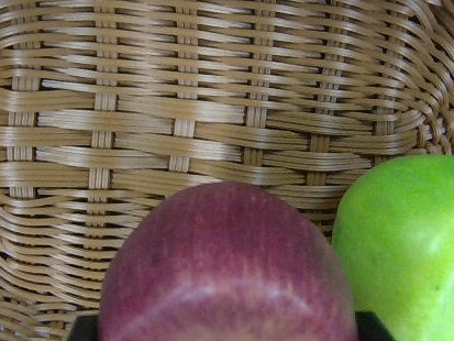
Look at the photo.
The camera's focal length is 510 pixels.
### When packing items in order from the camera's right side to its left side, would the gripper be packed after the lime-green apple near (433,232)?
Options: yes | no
yes

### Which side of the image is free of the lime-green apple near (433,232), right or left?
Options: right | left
left

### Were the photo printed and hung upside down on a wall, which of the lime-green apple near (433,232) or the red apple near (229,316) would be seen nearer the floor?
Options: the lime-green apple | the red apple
the lime-green apple

